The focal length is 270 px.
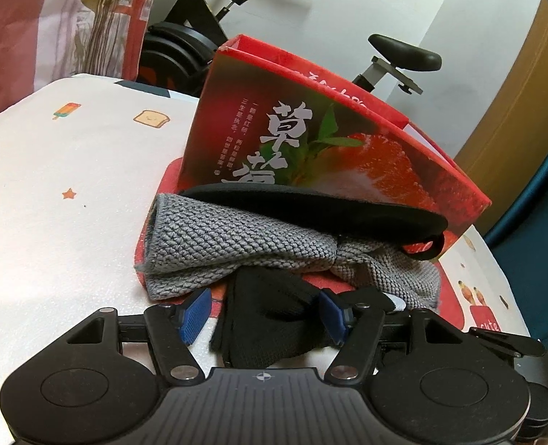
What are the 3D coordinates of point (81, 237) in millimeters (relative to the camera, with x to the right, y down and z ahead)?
(-127, 9, 147)

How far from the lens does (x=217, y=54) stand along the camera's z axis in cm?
13.7

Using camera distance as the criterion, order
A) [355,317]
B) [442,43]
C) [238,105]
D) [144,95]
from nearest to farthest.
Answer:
[355,317], [238,105], [144,95], [442,43]

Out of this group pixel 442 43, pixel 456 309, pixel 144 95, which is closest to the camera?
pixel 456 309

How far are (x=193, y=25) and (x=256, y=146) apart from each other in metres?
0.685

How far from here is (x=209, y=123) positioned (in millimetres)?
167

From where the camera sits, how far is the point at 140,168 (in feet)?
0.721

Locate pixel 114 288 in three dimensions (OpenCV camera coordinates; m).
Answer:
(-0.094, 0.039, 0.136)

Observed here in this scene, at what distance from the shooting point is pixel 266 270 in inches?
6.28

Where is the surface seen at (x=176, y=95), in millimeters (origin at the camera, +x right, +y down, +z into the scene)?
(-155, -205, 380)

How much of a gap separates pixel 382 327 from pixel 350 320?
0.055 feet

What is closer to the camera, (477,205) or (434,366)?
(434,366)

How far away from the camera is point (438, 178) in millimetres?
202

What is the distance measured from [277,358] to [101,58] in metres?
0.569

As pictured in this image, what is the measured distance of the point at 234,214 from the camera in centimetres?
14.9

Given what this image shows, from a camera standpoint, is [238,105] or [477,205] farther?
[477,205]

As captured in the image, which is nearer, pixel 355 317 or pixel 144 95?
pixel 355 317

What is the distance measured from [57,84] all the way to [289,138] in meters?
0.374

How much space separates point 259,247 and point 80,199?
0.468ft

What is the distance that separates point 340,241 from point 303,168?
0.200ft

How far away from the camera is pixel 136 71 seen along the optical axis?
543 millimetres

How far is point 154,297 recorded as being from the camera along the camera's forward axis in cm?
13.6

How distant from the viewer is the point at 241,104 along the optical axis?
0.523 ft
